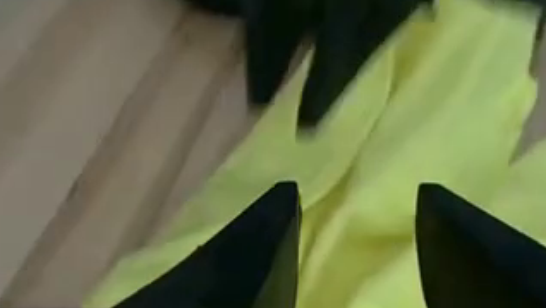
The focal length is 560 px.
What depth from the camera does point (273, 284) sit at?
0.252 feet

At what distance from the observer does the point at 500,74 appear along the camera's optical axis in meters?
0.353

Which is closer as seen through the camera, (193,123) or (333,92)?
(333,92)

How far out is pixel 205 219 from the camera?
1.073 feet

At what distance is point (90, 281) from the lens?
0.326 m

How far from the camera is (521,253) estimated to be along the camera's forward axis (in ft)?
0.242

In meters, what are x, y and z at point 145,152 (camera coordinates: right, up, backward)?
(-0.082, 0.002, -0.365)

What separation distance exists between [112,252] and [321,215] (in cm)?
12.4

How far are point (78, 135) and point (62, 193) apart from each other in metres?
0.041

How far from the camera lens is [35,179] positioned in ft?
1.165

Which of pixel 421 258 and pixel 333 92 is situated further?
pixel 333 92

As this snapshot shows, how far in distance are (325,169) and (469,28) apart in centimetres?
14.1

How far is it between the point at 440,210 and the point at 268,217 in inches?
1.10

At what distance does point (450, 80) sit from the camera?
353 millimetres

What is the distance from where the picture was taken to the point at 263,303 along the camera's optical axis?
70mm

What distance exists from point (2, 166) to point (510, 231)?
0.345 m

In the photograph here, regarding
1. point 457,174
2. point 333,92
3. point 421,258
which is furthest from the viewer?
point 457,174

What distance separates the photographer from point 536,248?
7.6cm

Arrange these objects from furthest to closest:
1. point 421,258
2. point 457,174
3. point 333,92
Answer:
1. point 457,174
2. point 333,92
3. point 421,258

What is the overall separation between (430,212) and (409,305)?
0.672 ft

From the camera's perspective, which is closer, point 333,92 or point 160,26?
point 333,92

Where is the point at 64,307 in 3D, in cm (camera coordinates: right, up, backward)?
(-11.5, -8.4, -32.0)

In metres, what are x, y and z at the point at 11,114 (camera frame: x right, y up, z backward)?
(-0.173, 0.027, -0.377)
